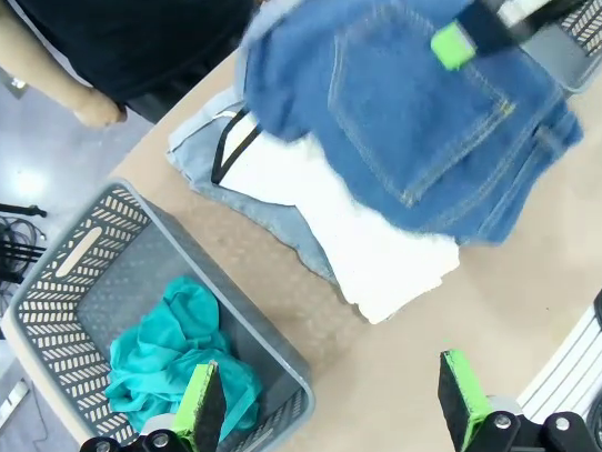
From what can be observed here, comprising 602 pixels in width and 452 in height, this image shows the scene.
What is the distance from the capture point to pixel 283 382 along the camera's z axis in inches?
17.77

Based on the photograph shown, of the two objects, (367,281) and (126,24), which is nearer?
(367,281)

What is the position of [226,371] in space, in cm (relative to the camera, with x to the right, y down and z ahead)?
(-7.8, 14.9, 39.1)

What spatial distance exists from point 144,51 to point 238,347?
0.480m

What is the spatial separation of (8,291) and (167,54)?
148.3cm

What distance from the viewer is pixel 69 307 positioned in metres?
0.476

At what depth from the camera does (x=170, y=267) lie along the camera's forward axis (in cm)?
48.8

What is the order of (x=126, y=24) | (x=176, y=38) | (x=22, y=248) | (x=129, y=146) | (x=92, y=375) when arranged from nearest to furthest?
(x=92, y=375), (x=126, y=24), (x=176, y=38), (x=22, y=248), (x=129, y=146)

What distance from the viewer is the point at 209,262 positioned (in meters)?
0.440

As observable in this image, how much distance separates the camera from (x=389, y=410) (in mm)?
438

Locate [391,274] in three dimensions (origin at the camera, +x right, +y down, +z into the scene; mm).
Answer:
(93, 50, 405)

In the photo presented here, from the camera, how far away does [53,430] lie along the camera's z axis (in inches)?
51.92

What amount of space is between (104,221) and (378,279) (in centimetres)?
30.7

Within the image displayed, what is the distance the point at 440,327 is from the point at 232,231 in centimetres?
27.8

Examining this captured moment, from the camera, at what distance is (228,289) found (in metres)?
0.396

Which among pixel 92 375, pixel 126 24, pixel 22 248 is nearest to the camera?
pixel 92 375

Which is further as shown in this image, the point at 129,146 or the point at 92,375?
the point at 129,146

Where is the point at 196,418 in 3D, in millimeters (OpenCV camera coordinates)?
(-31, 55, 104)

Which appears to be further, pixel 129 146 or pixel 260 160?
pixel 129 146

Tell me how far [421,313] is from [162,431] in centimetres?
40.5

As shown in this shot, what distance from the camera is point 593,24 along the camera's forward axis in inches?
16.84

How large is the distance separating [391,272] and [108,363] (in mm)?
382

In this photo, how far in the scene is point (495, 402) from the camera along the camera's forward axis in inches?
3.71
